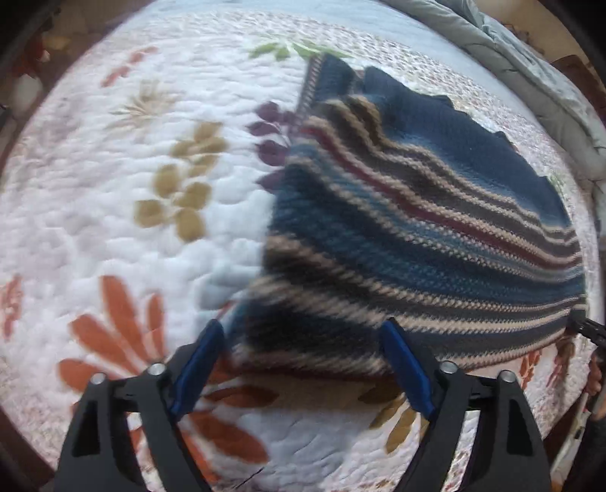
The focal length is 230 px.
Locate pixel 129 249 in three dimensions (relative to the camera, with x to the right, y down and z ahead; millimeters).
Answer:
(-112, -5, 119)

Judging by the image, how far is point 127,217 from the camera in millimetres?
123

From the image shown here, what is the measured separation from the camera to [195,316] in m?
0.12

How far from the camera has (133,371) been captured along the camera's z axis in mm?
102

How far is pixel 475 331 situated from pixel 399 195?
4.77 inches

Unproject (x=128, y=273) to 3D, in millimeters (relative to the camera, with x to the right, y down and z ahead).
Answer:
(-110, 10, 116)

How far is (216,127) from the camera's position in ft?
0.49

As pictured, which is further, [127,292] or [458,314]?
[458,314]

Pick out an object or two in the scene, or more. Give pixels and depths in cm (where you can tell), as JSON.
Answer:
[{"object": "grey duvet", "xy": [530, 64]}, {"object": "small knitted sweater", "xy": [417, 212], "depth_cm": 14.6}, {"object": "floral quilt", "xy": [133, 235], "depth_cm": 12.1}]

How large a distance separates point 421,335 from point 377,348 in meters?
0.03

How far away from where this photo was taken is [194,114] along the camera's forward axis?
15.0cm

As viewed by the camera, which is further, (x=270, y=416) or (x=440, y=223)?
(x=440, y=223)

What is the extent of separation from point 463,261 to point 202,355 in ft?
0.58

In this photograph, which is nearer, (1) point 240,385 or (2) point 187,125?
(1) point 240,385

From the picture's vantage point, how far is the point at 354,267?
126 mm

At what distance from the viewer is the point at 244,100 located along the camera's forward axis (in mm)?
163

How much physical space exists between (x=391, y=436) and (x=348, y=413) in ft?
0.16

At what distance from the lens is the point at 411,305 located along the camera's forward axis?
5.35 inches
